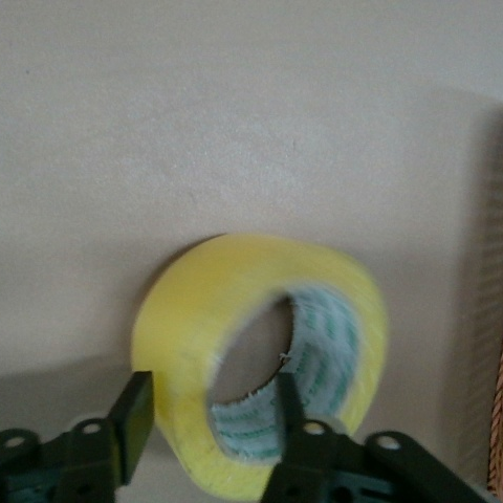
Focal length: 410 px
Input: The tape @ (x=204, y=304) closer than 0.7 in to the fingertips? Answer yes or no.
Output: no
